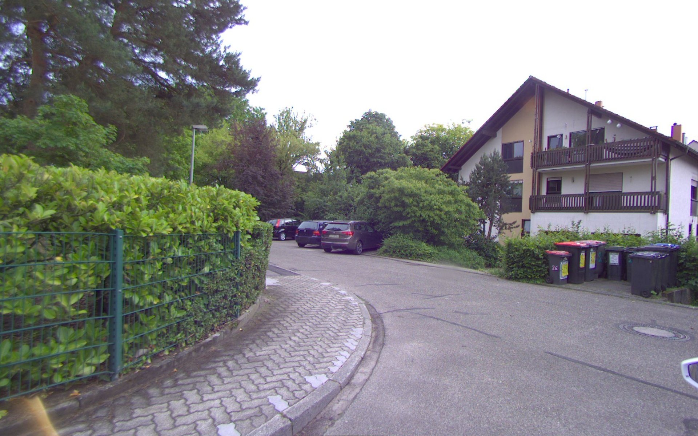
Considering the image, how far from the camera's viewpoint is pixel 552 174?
24287 millimetres

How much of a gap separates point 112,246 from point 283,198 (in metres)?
25.5

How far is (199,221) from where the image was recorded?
3.80m

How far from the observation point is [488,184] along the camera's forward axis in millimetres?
20649

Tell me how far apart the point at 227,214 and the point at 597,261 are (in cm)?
1052

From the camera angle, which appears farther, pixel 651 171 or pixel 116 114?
pixel 651 171

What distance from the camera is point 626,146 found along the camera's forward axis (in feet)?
66.4

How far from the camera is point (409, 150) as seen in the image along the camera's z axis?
42.1 metres

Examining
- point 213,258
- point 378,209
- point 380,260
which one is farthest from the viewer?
point 378,209

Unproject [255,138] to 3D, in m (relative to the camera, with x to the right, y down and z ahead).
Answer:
(-7.20, -5.90, 26.62)

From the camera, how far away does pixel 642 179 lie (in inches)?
800

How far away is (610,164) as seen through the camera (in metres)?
21.4

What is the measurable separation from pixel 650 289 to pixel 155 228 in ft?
31.9

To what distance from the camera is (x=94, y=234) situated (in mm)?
2834

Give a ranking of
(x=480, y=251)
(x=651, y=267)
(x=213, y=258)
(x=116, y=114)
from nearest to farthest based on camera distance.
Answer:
(x=213, y=258)
(x=651, y=267)
(x=116, y=114)
(x=480, y=251)

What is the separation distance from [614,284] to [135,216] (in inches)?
409

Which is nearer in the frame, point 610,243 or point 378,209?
point 610,243

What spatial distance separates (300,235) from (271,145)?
40.5 feet

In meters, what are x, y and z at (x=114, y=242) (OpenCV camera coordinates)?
(-1.90, 0.17, 2.87)

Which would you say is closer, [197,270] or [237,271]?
[197,270]

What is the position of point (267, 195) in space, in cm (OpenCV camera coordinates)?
(-670, -190, 2837)

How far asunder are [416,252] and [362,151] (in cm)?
1906

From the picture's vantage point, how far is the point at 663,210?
768 inches
